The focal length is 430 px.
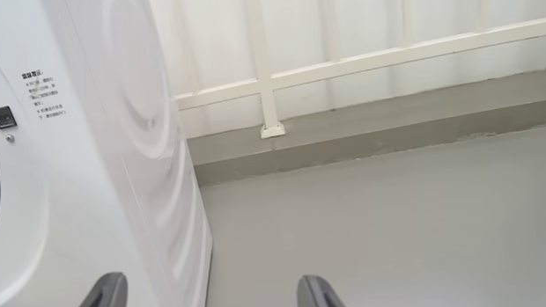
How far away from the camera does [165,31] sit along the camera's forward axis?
3.939ft

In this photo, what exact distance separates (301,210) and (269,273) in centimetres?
23.2

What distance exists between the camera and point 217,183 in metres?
1.256

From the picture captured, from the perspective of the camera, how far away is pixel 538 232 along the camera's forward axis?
831mm

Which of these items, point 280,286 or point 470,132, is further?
point 470,132

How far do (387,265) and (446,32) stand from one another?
70.0 centimetres

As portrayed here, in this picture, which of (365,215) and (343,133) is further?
(343,133)

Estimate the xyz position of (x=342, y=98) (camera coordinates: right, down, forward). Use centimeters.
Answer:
(20.0, -15.6, 139.0)

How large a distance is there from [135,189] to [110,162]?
2.66 inches

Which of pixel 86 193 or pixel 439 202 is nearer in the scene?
pixel 86 193

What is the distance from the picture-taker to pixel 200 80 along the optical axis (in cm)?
126.6

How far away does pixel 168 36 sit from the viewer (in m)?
1.204

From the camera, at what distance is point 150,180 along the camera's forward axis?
572mm

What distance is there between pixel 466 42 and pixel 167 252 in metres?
0.985

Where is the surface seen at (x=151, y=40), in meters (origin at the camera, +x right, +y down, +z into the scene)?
(-0.191, -0.179, 0.700)

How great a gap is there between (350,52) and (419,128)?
27.2cm

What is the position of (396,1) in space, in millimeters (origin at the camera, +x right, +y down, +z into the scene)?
(301, -373, 1211)

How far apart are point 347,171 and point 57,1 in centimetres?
90.0

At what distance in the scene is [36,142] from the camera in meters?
0.423

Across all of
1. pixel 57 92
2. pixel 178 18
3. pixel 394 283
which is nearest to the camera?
pixel 57 92

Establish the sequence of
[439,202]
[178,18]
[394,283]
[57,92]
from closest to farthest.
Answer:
[57,92] < [394,283] < [439,202] < [178,18]

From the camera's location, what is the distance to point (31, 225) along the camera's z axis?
1.543 feet

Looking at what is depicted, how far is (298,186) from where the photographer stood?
1158 mm
